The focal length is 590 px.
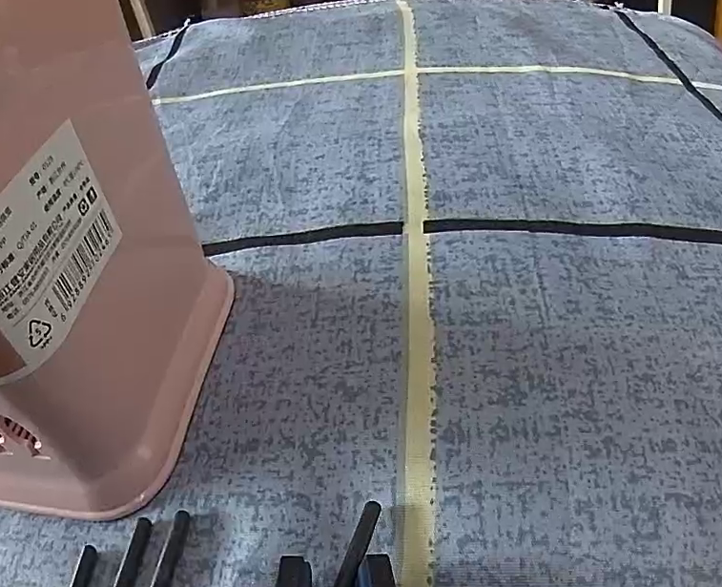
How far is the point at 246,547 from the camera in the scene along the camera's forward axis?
0.412 ft

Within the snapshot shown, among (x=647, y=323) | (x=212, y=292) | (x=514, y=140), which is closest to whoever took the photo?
(x=647, y=323)

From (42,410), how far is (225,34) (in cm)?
36.2

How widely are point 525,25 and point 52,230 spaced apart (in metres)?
0.351

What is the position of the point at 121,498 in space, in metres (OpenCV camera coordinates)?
(-0.062, 0.051, 0.137)

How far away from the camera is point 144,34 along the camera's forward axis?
3.490ft

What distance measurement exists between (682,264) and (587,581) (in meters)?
0.115

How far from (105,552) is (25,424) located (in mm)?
40

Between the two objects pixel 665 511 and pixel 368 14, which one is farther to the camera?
pixel 368 14

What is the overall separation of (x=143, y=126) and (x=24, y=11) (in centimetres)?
5.6

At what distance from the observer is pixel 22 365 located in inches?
4.16

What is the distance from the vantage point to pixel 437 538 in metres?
0.121

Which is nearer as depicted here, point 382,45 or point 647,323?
point 647,323

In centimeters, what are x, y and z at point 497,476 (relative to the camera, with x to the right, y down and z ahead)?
(3.2, 4.2, 13.0)

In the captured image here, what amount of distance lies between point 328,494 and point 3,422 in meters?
0.082

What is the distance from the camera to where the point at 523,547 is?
11.6 cm

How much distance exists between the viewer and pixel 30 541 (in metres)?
0.133

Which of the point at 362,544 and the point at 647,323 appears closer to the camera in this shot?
the point at 362,544

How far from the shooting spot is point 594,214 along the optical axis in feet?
0.653

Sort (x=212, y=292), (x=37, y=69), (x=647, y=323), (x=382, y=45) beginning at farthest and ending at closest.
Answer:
(x=382, y=45), (x=212, y=292), (x=647, y=323), (x=37, y=69)

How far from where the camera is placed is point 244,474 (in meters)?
0.140

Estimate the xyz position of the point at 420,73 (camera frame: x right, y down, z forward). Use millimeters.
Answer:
(33, -124, 312)

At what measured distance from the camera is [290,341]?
0.566ft
